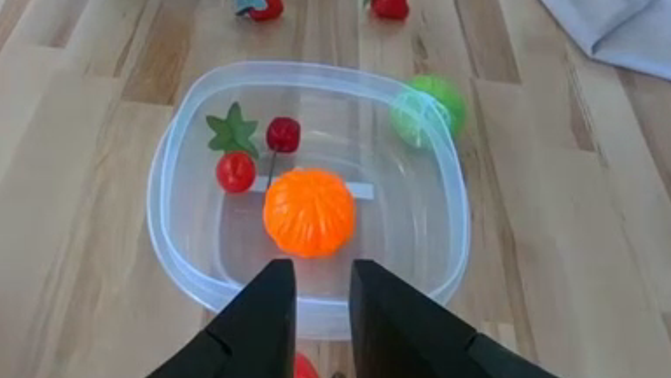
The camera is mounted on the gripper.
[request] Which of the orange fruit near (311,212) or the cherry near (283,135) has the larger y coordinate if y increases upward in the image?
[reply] The cherry
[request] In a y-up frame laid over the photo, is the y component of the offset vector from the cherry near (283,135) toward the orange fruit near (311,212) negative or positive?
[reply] Negative
